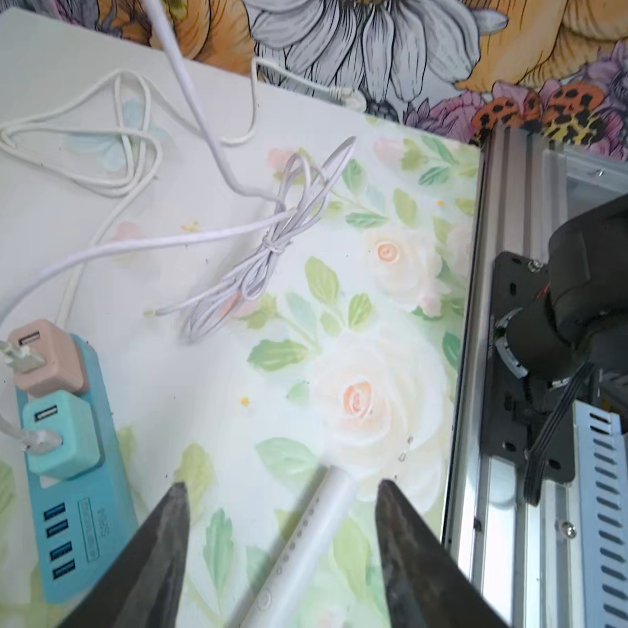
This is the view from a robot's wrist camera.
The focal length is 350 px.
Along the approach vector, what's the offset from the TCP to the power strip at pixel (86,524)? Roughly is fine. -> 3 in forward.
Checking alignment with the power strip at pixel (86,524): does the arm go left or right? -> Easy: left.
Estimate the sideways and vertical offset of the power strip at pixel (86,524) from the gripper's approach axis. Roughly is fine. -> Move 5 in left and 5 in down.
